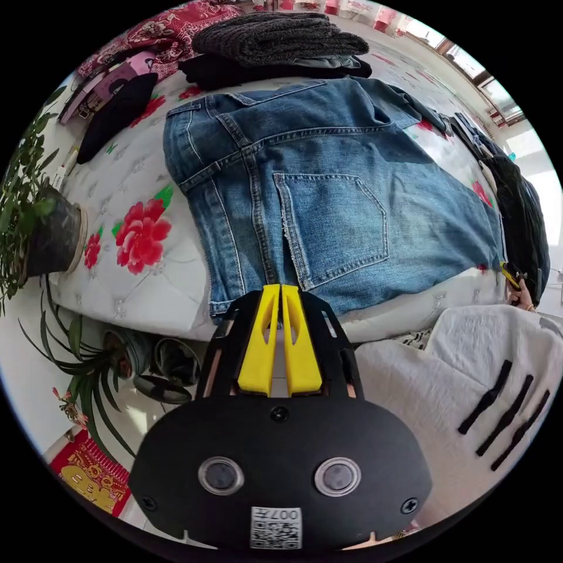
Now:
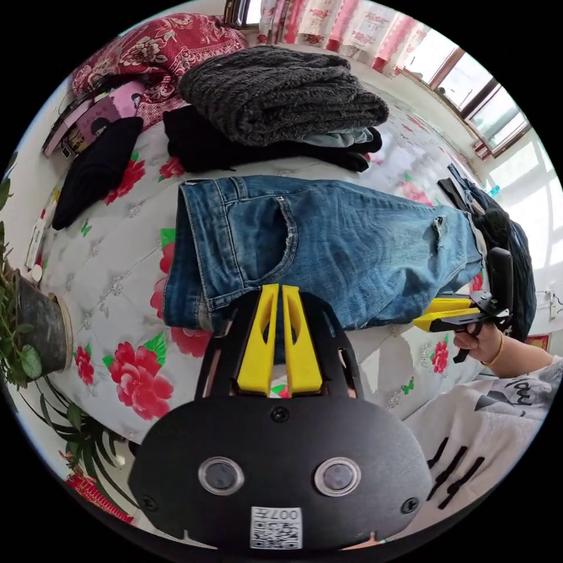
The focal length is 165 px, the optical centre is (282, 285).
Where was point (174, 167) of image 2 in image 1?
[191, 92]
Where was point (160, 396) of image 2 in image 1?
[157, 239]
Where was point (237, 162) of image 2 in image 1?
[244, 80]
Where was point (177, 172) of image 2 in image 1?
[194, 94]
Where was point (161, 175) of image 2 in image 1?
[180, 98]
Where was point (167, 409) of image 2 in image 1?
[160, 252]
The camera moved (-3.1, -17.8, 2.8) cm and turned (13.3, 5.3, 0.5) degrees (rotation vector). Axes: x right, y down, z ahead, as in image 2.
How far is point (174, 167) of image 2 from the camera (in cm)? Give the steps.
Same point in image 1: (191, 92)
Lens distortion: too large to triangulate
Depth: about 22.4 cm
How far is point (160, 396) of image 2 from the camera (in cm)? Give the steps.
Same point in image 1: (157, 239)
Lens distortion: too large to triangulate
Depth: about 16.1 cm
